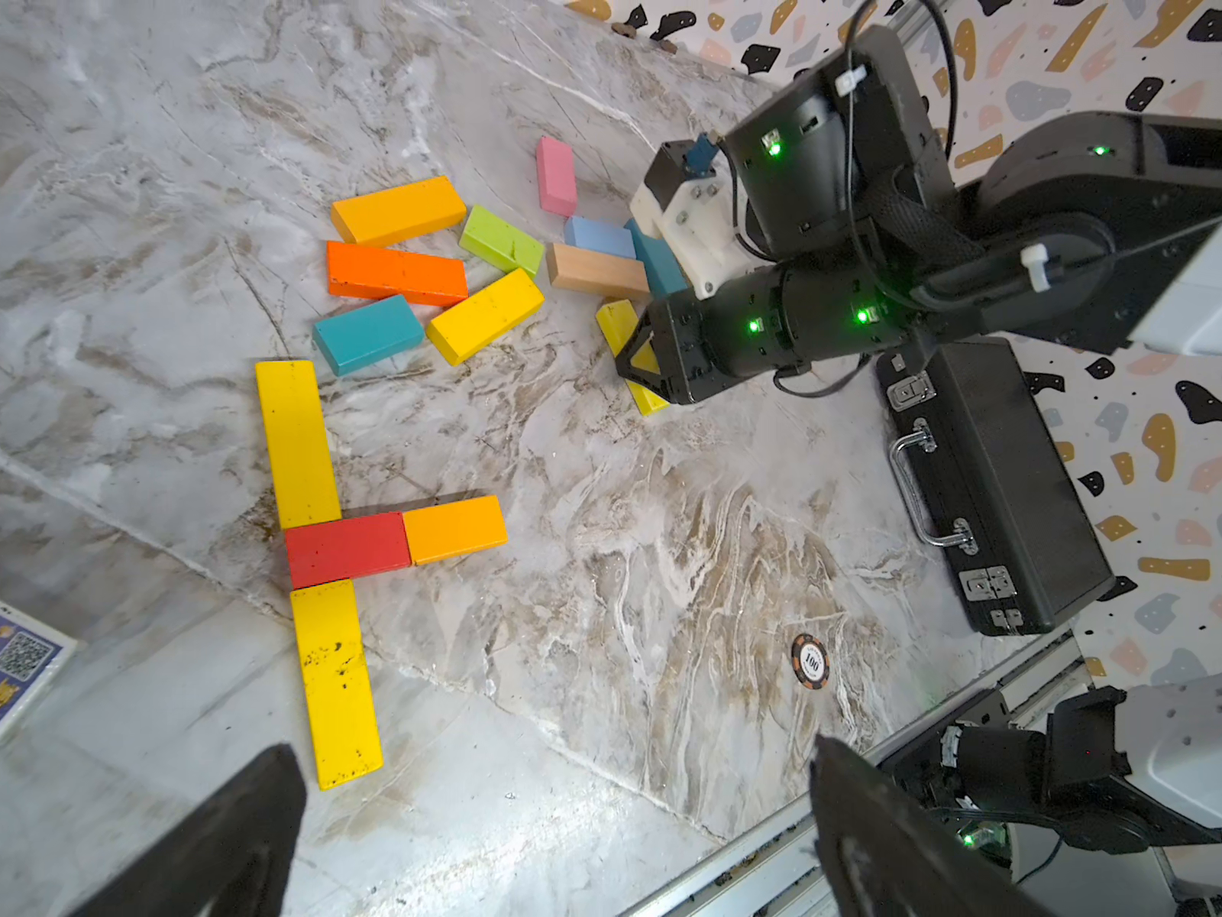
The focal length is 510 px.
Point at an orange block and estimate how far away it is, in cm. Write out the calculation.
Pixel: (366, 272)
Endpoints: (328, 267), (465, 282)
Size in pixels = sqrt((465 - 328)^2 + (282 - 267)^2) = 138 px
Physical size ≈ 8.7 cm
Distance = focal length * physical size / size in pixels = 510 * 8.7 / 138 = 32.2 cm
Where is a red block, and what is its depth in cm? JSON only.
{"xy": [346, 549], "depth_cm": 27.6}
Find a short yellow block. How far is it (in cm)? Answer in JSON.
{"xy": [483, 316], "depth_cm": 35.5}
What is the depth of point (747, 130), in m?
0.218
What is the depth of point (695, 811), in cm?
33.6
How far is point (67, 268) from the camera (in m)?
0.269
